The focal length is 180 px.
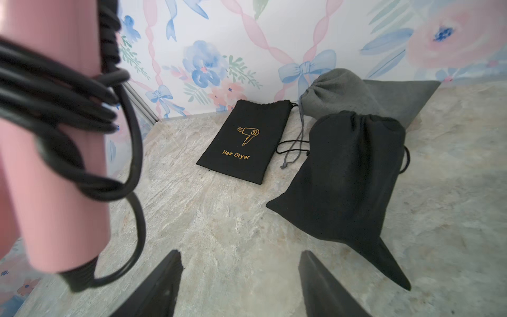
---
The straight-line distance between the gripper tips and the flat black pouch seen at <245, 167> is 37.9 cm.
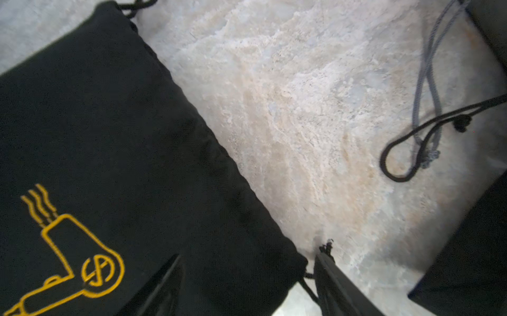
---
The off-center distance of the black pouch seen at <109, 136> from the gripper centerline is 8.9 cm to the left.
